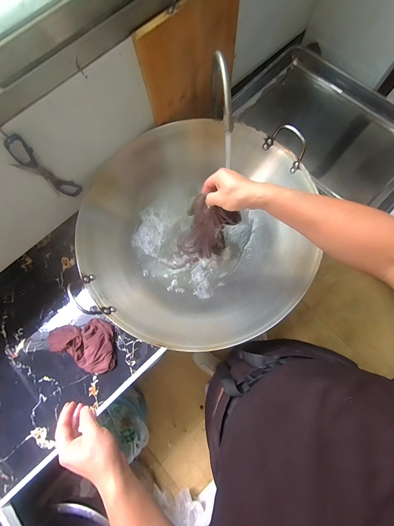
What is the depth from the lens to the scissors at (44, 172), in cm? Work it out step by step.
Edges: (4, 138), (75, 197)
True span across the view: about 19.7 cm
Span in pixels = sqrt((75 - 4)^2 + (197 - 138)^2) = 92 px
Focal length: about 240 px
Distance from the camera = focal length * true span / span in pixels = 240 * 19.7 / 92 = 51.4 cm
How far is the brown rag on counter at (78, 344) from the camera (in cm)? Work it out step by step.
Edges: (48, 347), (115, 347)
True span across the view: about 18.2 cm
Span in pixels = 115 - 48 = 67 px
Distance from the camera = focal length * true span / span in pixels = 240 * 18.2 / 67 = 65.2 cm
